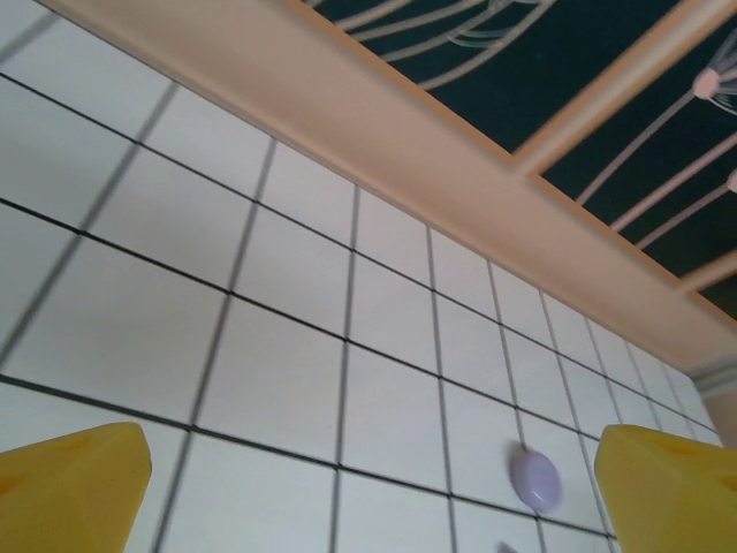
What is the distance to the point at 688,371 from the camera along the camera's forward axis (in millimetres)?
822

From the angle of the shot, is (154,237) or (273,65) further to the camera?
(273,65)

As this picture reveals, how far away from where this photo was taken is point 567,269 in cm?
63.2

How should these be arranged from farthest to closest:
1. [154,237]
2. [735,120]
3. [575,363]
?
[575,363]
[735,120]
[154,237]

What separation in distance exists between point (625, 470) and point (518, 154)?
46.9cm

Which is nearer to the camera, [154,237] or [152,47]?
[154,237]

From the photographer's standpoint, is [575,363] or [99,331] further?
[575,363]

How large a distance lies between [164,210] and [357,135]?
0.236 metres

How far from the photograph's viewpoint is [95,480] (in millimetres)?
75

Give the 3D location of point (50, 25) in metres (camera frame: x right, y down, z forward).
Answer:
(-0.255, -0.204, 0.364)

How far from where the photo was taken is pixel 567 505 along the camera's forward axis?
16.34 inches

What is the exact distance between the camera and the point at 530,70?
435 mm

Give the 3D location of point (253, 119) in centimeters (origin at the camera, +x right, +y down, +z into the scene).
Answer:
(-11.3, -16.0, 45.6)

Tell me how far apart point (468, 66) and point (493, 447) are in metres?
0.354

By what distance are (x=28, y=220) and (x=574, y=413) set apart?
1.733 ft

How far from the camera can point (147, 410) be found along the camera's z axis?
0.253m

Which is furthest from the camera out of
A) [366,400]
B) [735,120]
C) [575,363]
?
[575,363]

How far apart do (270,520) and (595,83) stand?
1.539ft

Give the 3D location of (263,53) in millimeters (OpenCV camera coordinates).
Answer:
(-98, -214, 431)

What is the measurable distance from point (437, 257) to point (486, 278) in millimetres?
82

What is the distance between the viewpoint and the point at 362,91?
1.495 feet

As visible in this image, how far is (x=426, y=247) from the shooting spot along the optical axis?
20.14 inches

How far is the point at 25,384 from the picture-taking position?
22.6 cm
